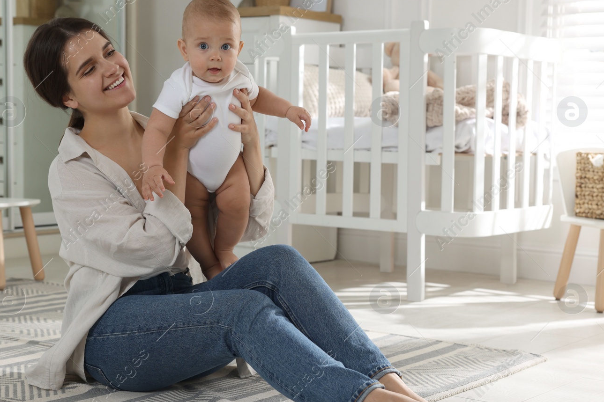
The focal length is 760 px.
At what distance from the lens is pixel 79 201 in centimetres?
130

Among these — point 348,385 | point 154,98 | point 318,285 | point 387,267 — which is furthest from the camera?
point 154,98

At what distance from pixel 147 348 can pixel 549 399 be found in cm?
73

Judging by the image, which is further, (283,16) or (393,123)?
(283,16)

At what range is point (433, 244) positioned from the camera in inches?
124

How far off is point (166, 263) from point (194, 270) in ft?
2.92

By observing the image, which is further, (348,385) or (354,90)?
(354,90)

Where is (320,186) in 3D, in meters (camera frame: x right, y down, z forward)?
(0.06, -0.05, 2.69)

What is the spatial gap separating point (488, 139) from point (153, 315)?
5.09 feet

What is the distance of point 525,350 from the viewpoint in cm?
179

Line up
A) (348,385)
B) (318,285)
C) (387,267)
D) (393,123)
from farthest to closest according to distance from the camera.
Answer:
1. (387,267)
2. (393,123)
3. (318,285)
4. (348,385)

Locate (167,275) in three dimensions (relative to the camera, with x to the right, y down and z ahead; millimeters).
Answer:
(-246, 136, 1394)

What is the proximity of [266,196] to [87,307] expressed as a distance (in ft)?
1.37

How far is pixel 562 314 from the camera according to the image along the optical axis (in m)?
2.24

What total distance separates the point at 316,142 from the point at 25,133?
1537 millimetres

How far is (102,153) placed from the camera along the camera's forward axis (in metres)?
1.38

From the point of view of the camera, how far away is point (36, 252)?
2744 mm

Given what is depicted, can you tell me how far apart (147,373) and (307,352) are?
0.35 meters

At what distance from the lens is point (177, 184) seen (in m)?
1.36

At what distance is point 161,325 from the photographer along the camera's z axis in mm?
1213

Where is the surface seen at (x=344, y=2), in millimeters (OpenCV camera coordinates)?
(189, -883, 3403)

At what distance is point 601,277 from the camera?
87.8 inches

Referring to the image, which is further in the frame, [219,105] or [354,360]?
[219,105]
